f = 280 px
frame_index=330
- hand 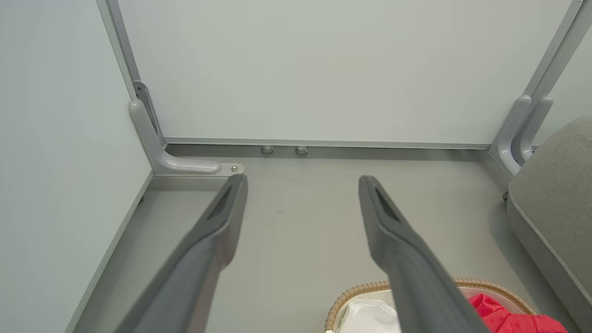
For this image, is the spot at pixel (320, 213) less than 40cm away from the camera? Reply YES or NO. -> NO
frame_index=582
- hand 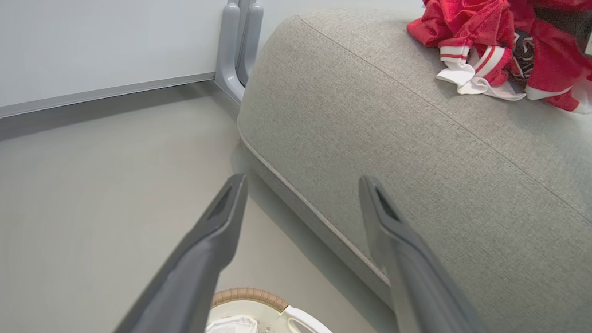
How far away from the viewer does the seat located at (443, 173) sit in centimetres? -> 28.9cm
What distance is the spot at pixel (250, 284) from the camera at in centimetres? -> 39.4cm
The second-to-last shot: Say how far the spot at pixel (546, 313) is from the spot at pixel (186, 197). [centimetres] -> 71.9cm
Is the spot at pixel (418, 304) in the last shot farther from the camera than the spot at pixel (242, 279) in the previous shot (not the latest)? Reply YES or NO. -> NO
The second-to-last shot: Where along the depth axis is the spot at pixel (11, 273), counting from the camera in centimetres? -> 28.2cm
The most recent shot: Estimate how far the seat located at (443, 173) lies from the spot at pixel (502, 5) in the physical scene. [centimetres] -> 18.0cm
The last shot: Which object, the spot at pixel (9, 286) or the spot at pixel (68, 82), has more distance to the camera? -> The spot at pixel (68, 82)
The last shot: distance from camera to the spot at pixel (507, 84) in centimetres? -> 31.3cm
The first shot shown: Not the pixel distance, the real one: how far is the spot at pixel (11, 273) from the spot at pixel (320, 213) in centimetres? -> 48.8cm
